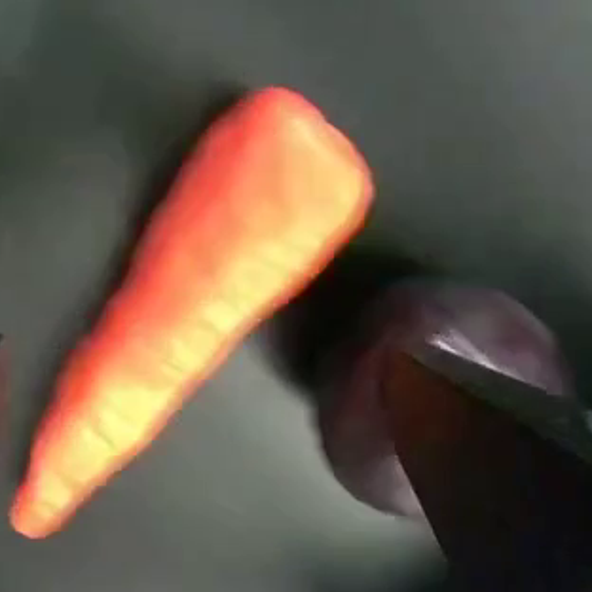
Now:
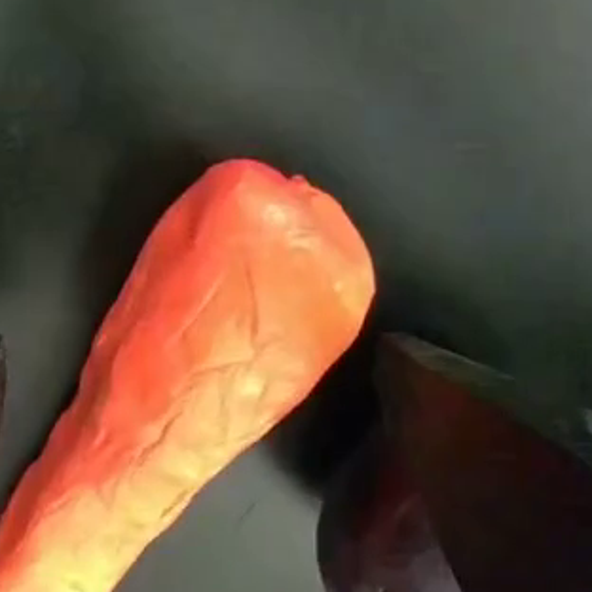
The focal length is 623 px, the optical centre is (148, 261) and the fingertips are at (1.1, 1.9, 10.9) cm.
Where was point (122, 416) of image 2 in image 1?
[177, 274]
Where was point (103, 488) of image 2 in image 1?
[159, 335]
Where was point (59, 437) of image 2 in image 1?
[117, 302]
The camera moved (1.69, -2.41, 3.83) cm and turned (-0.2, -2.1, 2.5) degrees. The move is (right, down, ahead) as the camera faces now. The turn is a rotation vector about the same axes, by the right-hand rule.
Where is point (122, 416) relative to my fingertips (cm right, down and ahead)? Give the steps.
Match in image 1: (177, 274)
Lens distortion: small
Without the rotation = (177, 274) rotated by (0.2, 2.1, -2.5) degrees = (200, 270)
Disparity in y = 270 - 416 = -146 px
Pixels from centre = 270 - 261 = 9 px
Depth = (focal length * move down - pixels from centre * move ahead) / disparity = (623 * (-2.41) - 9 * 3.83) / (-146) = (-1501.43 - 34.47) / (-146) = -1535.9 / (-146) = 10.5 cm
Right of the camera = (x - centre x) * depth / focal length = (122 - 148) * 10.5 / 623 = -0.4 cm
Down from the camera = (y - centre y) * depth / focal length = (416 - 261) * 10.5 / 623 = 2.6 cm
From the fingertips = (right, down, depth) - fingertips = (-0.4, 2.6, 10.5) - (1.1, 1.9, 10.9) = (-1.5, 0.7, -0.4) cm
Between the fingers? yes
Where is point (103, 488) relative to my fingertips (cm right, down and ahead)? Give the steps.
Match in image 1: (159, 335)
Lens distortion: small
Without the rotation = (159, 335) rotated by (0.2, 2.1, -2.5) degrees = (185, 332)
Disparity in y = 332 - 488 = -156 px
Pixels from centre = 332 - 261 = 71 px
Depth = (focal length * move down - pixels from centre * move ahead) / disparity = (623 * (-2.41) - 71 * 3.83) / (-156) = (-1501.43 - 271.93) / (-156) = -1773.36 / (-156) = 11.4 cm
Right of the camera = (x - centre x) * depth / focal length = (103 - 148) * 11.4 / 623 = -0.8 cm
Down from the camera = (y - centre y) * depth / focal length = (488 - 261) * 11.4 / 623 = 4.2 cm
From the fingertips = (right, down, depth) - fingertips = (-0.8, 4.2, 11.4) - (1.1, 1.9, 10.9) = (-1.9, 2.3, 0.5) cm
Between the fingers? no
